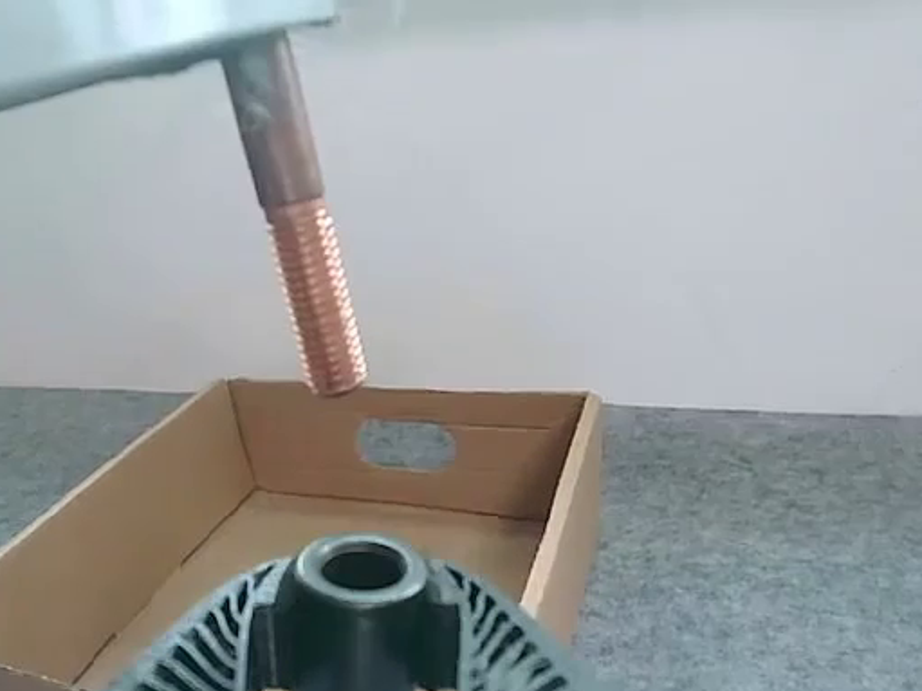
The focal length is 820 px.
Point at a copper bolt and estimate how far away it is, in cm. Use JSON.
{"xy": [262, 76], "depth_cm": 9.0}
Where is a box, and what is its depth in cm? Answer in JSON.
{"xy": [253, 469], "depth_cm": 41.1}
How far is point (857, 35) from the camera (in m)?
0.347
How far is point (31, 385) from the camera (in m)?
0.567
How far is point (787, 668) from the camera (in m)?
0.285
